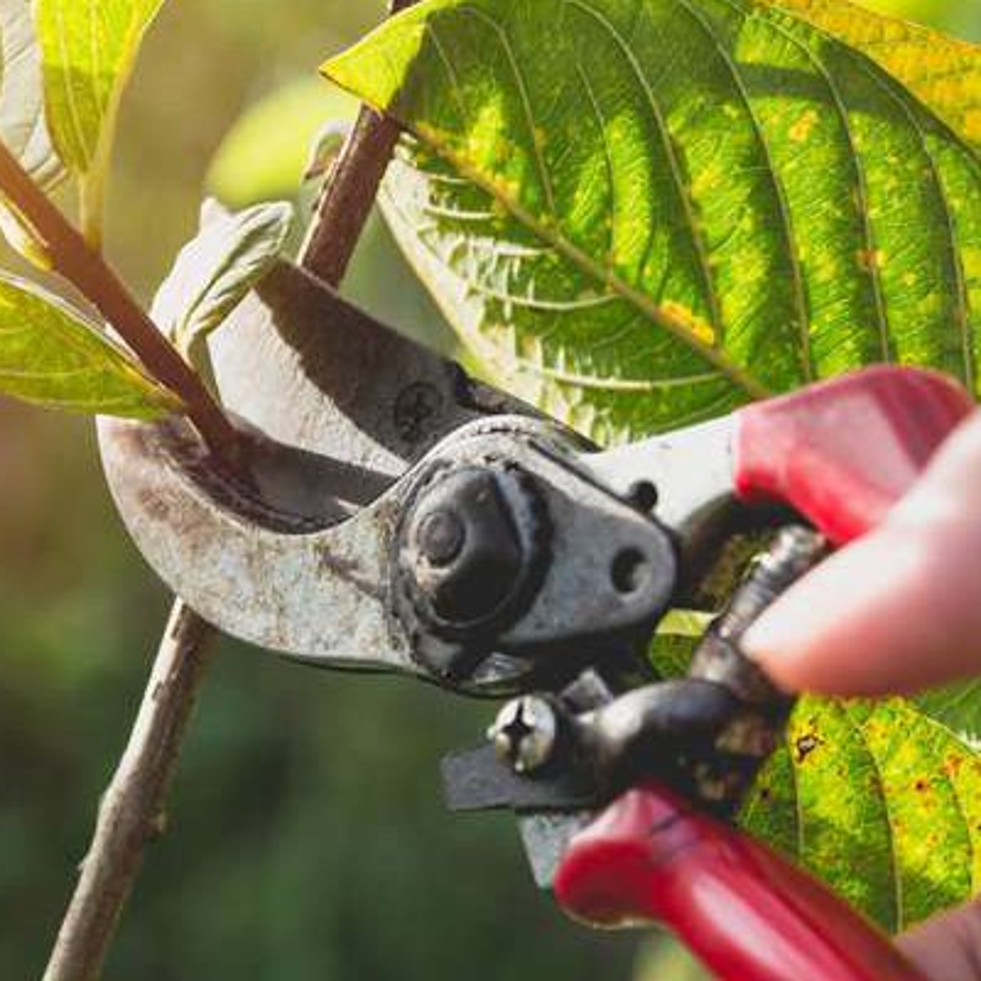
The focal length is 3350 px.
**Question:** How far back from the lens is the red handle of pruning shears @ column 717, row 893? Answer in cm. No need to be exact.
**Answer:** 39 cm

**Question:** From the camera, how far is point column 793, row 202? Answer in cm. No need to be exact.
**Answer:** 46 cm

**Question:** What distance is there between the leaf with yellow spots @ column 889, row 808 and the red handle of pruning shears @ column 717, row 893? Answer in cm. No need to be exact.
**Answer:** 9 cm

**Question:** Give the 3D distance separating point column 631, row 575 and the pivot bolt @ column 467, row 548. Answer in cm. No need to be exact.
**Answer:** 2 cm

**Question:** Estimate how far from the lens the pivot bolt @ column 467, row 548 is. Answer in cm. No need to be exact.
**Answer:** 43 cm

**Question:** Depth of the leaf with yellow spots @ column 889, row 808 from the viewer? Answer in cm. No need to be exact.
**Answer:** 47 cm

